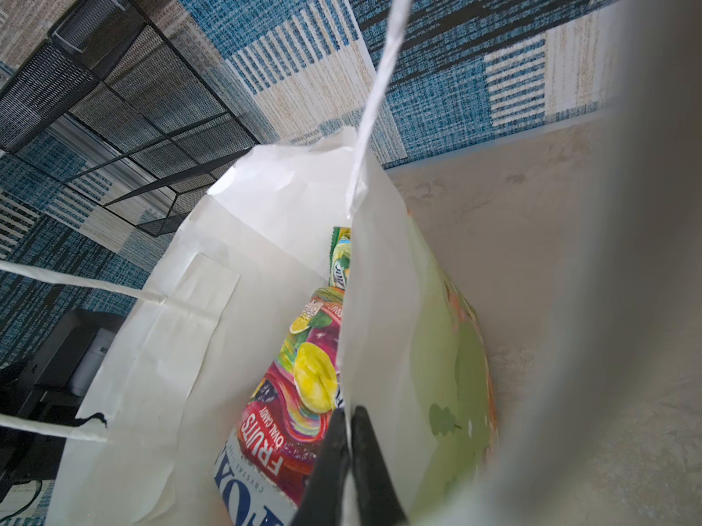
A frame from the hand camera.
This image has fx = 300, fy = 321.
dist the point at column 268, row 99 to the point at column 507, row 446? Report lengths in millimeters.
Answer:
I'd say 552 mm.
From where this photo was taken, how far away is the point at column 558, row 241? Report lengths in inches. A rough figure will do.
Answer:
The depth is 13 in.
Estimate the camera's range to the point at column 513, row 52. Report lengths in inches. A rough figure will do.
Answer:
15 in.
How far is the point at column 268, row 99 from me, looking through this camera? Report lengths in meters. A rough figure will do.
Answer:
It's roughly 0.50 m from the lens.
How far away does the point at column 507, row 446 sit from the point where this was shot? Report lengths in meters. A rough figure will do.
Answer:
I'd say 0.27 m.
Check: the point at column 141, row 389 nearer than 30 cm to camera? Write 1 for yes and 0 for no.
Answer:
1
